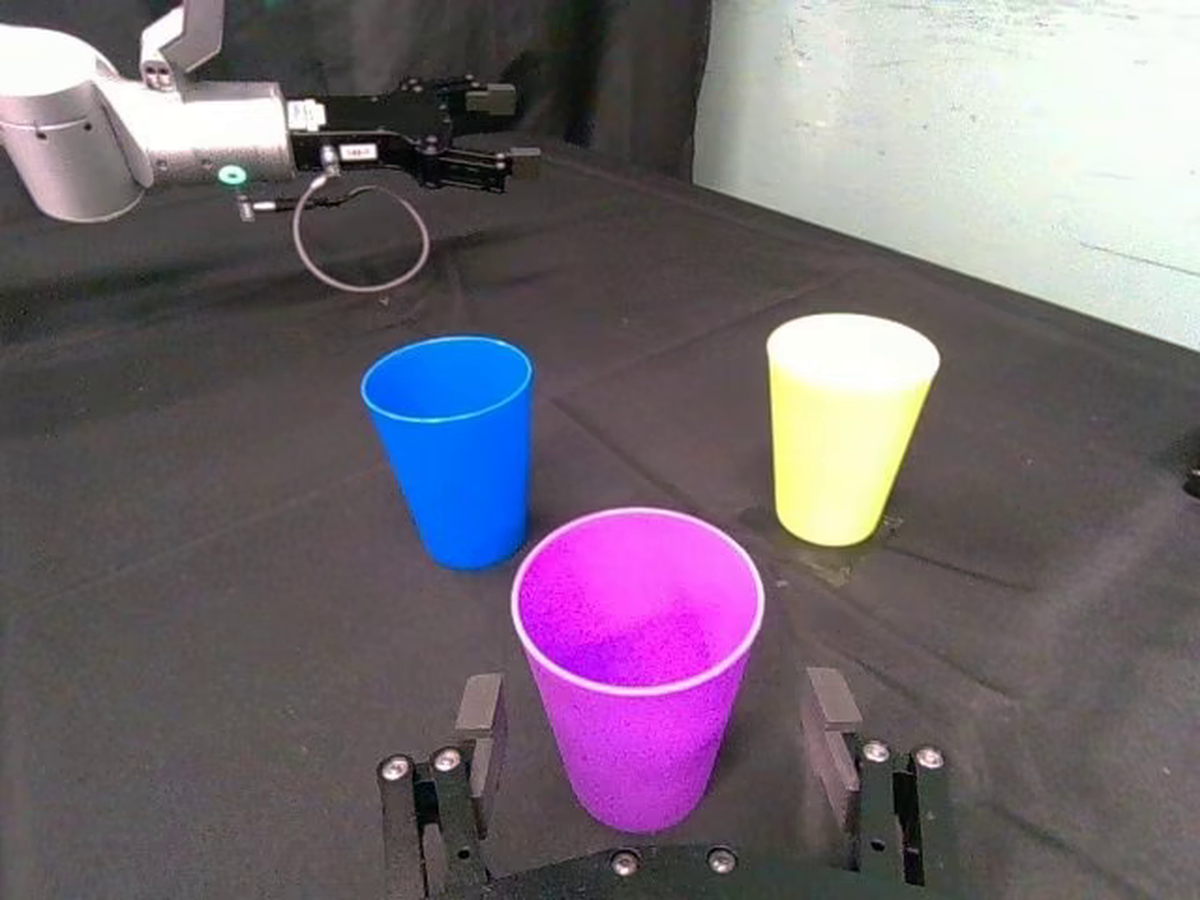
Prompt: Before I pick it up, is the yellow-green cup at x=844, y=479 wider than 4 centimetres? Reply YES or NO.
Response: YES

Prompt: Is the blue cup at x=447, y=402 more than 3 centimetres wide, edge to edge? Reply YES or NO.
Response: YES

Prompt: The purple cup at x=634, y=600, length end to end?
Response: approx. 8.8 centimetres

